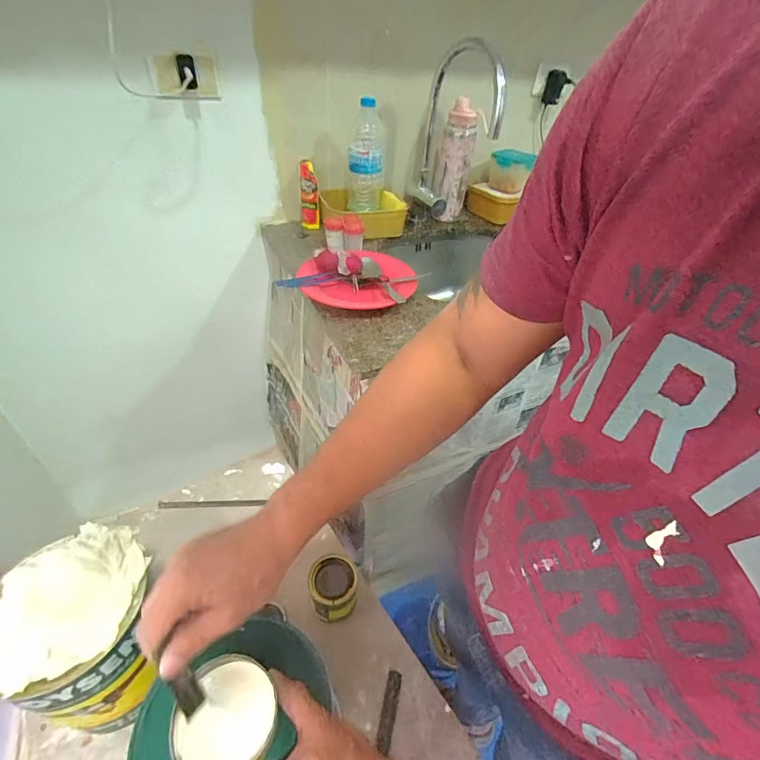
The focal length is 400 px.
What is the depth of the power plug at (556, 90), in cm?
108.3
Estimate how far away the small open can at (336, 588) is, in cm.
61.5
